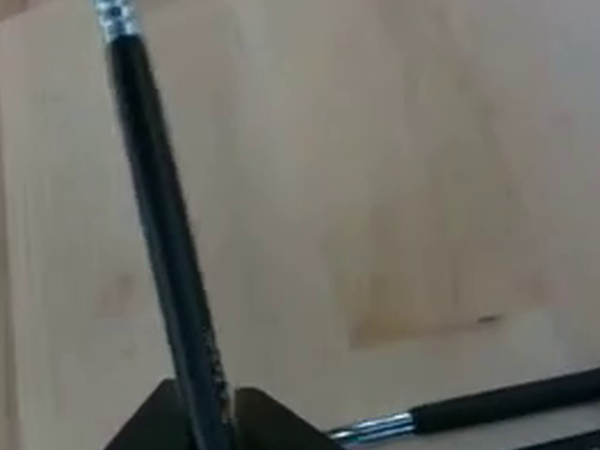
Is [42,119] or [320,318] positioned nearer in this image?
[320,318]

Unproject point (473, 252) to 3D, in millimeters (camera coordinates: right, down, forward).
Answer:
(39, 7, 183)

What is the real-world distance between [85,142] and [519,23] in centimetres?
12.1

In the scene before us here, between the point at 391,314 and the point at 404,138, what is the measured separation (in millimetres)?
47

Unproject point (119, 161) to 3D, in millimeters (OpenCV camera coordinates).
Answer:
(-52, -19, 211)

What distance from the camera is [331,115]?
20.5 cm

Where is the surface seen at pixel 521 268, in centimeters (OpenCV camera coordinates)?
(4.9, 1.0, 17.9)

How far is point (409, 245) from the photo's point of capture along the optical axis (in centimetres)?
18.6

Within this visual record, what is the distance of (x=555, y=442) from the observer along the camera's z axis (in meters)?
0.161

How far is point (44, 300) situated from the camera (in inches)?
7.73

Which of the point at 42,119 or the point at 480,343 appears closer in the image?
the point at 480,343

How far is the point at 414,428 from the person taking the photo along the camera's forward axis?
16.7cm

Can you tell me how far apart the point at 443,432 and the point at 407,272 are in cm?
3.8

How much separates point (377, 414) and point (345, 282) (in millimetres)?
33

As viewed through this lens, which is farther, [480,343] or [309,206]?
[309,206]

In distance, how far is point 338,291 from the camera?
0.184m

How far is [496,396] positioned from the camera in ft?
0.546

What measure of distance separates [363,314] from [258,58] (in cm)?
8.3

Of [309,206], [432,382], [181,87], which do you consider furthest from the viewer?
[181,87]

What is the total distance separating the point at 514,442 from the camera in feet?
0.535

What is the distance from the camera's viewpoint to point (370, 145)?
0.654ft

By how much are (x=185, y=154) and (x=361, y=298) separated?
0.214 feet

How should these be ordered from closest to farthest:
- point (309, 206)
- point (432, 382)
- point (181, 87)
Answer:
point (432, 382)
point (309, 206)
point (181, 87)
